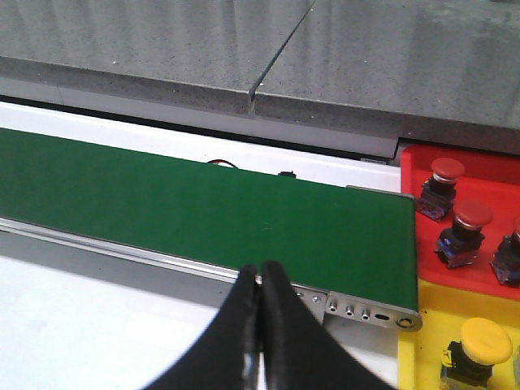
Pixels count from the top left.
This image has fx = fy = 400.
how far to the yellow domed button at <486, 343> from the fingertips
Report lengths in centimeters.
27.7

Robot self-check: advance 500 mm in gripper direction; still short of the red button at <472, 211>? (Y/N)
N

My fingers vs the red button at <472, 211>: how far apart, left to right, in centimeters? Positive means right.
+22.0

